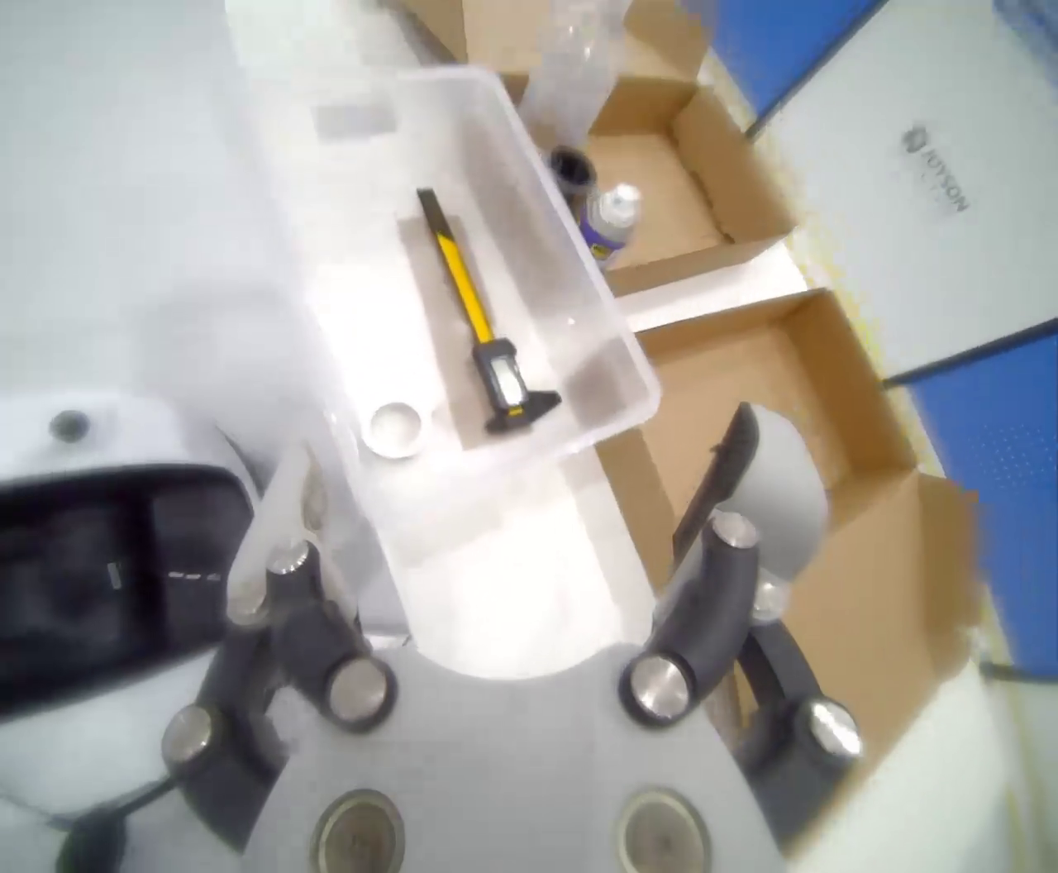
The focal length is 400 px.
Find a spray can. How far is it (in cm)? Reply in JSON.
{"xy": [607, 219], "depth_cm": 28.6}
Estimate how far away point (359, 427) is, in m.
0.291
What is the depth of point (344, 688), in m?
0.056
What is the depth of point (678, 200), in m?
0.471
